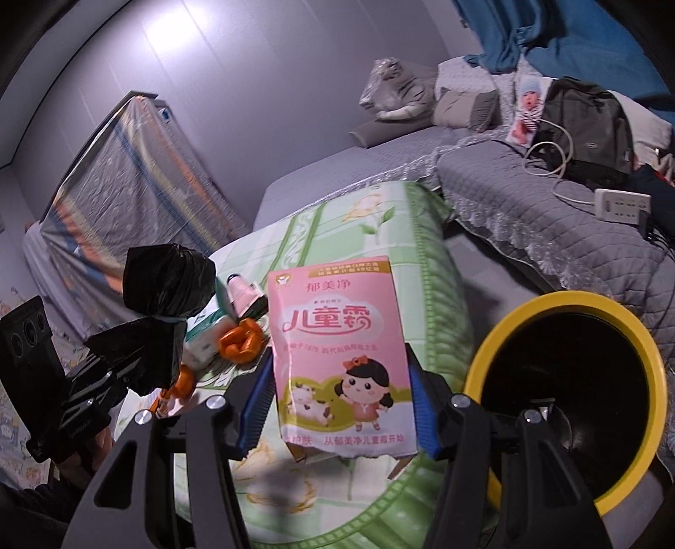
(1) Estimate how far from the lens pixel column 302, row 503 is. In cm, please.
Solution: About 17.2 cm.
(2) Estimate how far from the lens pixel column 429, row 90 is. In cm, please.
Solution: About 141.1 cm.
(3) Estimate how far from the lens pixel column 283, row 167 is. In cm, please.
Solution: About 184.9 cm.
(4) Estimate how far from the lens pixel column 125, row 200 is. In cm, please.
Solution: About 119.9 cm.
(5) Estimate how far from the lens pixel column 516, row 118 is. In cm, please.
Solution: About 76.8 cm.
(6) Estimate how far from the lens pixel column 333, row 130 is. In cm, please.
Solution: About 173.2 cm.
